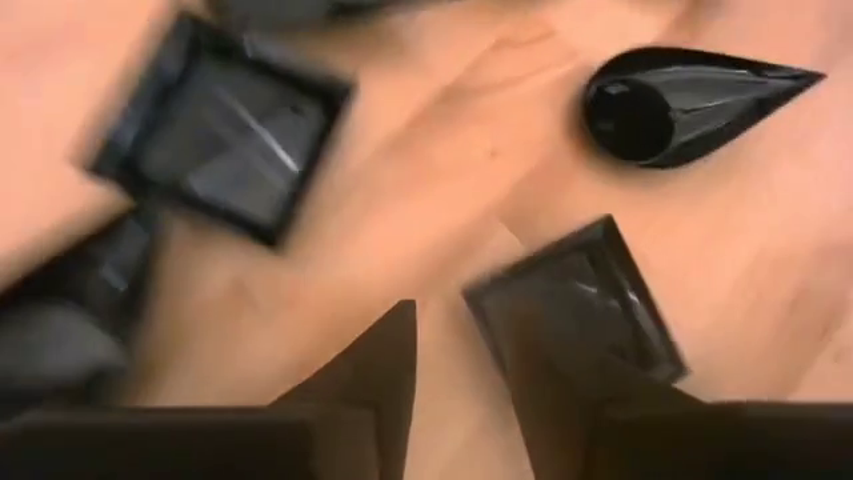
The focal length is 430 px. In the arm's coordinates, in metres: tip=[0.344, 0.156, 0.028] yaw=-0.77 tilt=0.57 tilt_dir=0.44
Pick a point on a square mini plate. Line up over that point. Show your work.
Square mini plate: at (579, 279)
Going straight down, the gripper lands at: (427, 316)
Gap right in the picture ≈ 0.050 m
Gap up in the picture ≈ 0.013 m
Picture right, in the arm's axes = (cos(yaw), sin(yaw)) = (cos(-0.77), sin(-0.77)) = (0.718, -0.696)
Picture up, in the arm's axes = (-sin(yaw), cos(yaw)) = (0.696, 0.718)
Move = gap right * picture right + gap up * picture up = 0.050 * (0.718, -0.696) + 0.013 * (0.696, 0.718) = (0.045, -0.025) m
Target = tip + move = (0.344, 0.156) + (0.045, -0.025) = (0.389, 0.131) m
Distance to move = sqrt(0.045^2 + (-0.025)^2) = 0.051 m
Lined up before the move (within 0.02 m)? 0.051 >= 0.02, so no
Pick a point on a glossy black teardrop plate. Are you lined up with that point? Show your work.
Glossy black teardrop plate: at (673, 99)
Going straight down, the gripper lands at: (427, 316)
Gap right in the picture ≈ 0.095 m
Gap up in the picture ≈ 0.083 m
Picture right, in the arm's axes = (cos(yaw), sin(yaw)) = (cos(-0.77), sin(-0.77)) = (0.718, -0.696)
Picture up, in the arm's axes = (-sin(yaw), cos(yaw)) = (0.696, 0.718)
Move = gap right * picture right + gap up * picture up = 0.095 * (0.718, -0.696) + 0.083 * (0.696, 0.718) = (0.126, -0.007) m
Target = tip + move = (0.344, 0.156) + (0.126, -0.007) = (0.470, 0.149) m
Distance to move = sqrt(0.126^2 + (-0.007)^2) = 0.126 m
Lined up (within 0.02 m)? 0.126 >= 0.02, so no
